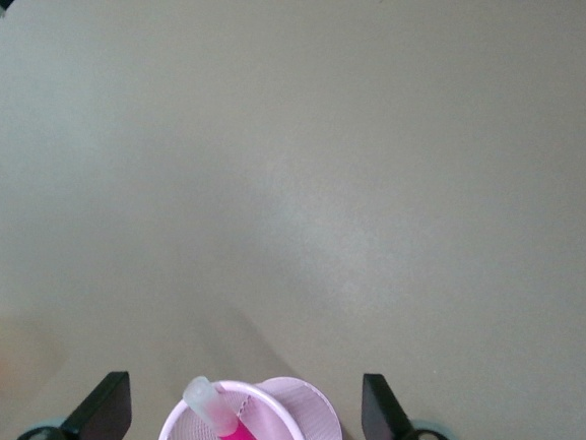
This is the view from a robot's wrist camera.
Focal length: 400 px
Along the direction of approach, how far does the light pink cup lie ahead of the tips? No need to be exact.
0.03 metres
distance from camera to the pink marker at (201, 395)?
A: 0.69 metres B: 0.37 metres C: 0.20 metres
C
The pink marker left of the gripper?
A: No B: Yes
B
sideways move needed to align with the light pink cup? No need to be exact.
right by 0.02 metres
